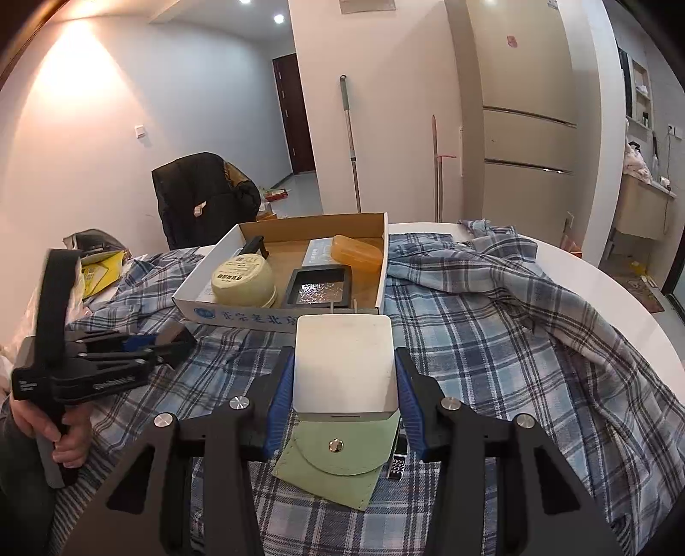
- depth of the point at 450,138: 129.3 cm.
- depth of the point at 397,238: 38.4 cm.
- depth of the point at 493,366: 19.0 cm.
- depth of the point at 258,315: 24.4 cm.
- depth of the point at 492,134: 86.3 cm.
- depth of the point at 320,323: 12.1 cm.
